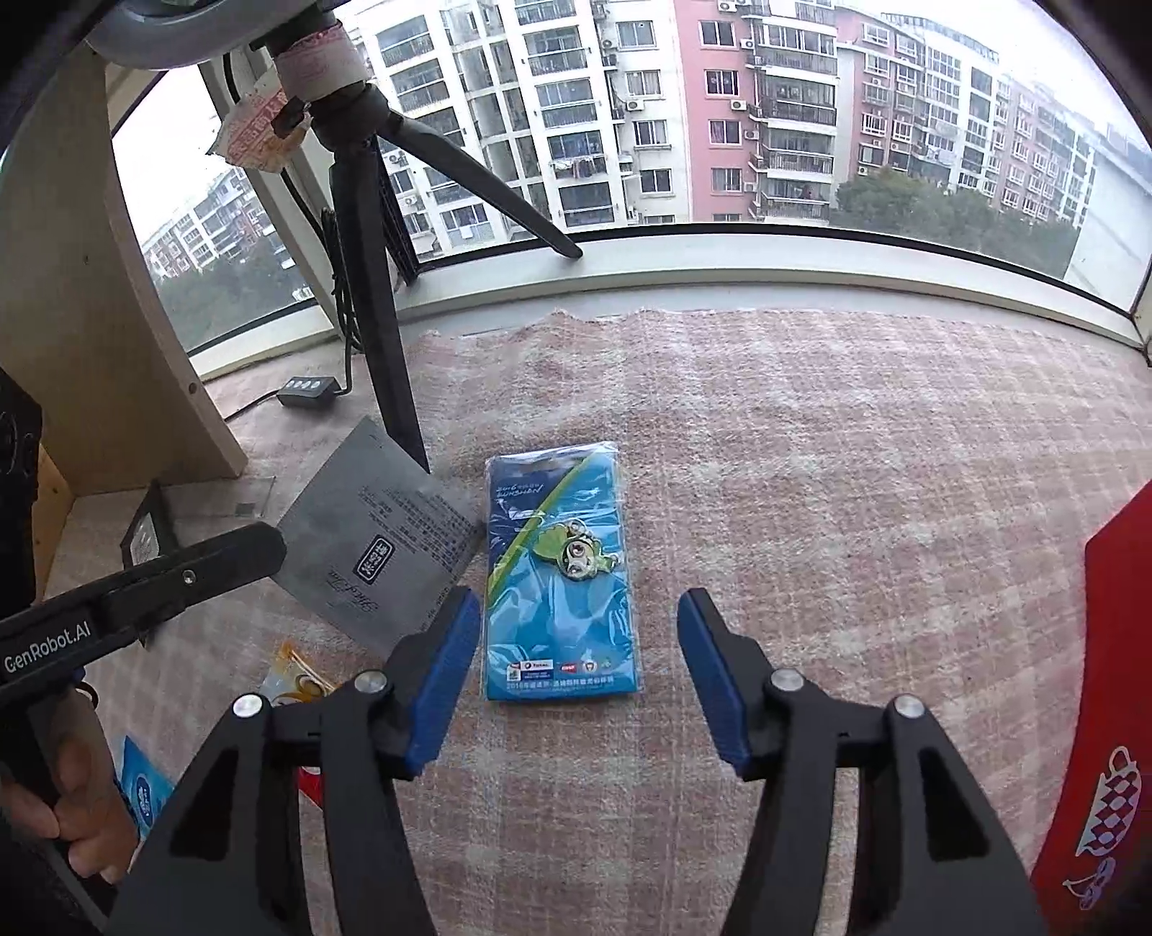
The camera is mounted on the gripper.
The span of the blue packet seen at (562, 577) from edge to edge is 5.5 centimetres.
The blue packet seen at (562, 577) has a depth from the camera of 16.7 centimetres.
